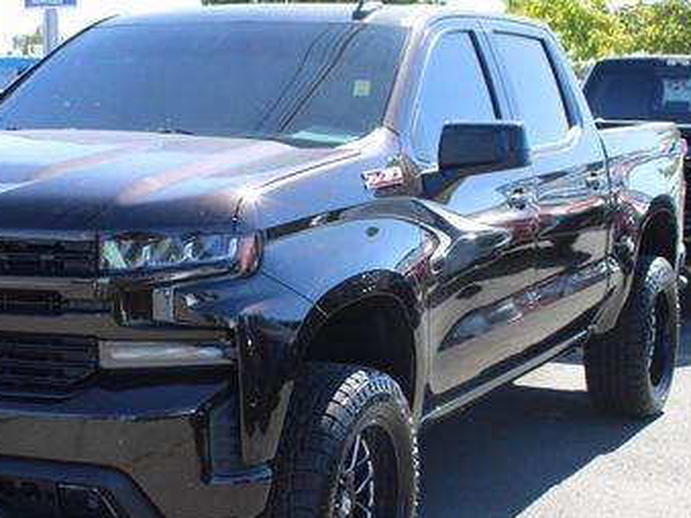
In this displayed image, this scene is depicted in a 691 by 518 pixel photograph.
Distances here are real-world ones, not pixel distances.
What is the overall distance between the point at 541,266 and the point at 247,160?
1903mm

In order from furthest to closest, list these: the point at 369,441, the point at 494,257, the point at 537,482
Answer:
the point at 537,482
the point at 494,257
the point at 369,441

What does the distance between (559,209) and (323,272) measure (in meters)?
2.18

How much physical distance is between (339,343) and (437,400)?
0.61 metres

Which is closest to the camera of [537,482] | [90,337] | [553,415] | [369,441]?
[90,337]

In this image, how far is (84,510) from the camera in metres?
3.63

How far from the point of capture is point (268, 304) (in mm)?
3752

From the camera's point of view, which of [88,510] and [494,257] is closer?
[88,510]

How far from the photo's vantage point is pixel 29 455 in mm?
3576

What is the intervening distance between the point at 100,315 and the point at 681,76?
28.7 feet

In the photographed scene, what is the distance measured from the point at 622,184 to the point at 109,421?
3861 millimetres

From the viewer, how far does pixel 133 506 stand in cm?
356

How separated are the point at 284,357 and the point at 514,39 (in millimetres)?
2834

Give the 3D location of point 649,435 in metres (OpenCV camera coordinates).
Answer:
(1.51, 0.88, 7.07)

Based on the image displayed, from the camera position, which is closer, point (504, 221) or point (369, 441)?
point (369, 441)

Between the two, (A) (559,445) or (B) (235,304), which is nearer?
(B) (235,304)

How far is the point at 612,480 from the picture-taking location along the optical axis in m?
6.19

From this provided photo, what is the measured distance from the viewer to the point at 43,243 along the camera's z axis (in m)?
3.60

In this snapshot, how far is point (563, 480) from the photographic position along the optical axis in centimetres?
618

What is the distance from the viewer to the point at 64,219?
143 inches

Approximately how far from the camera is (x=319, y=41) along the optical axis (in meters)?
5.18

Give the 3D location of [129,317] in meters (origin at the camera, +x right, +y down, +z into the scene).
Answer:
(-0.56, 0.15, 3.60)

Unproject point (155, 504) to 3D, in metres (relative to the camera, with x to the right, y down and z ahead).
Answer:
(-0.49, 0.63, 3.59)
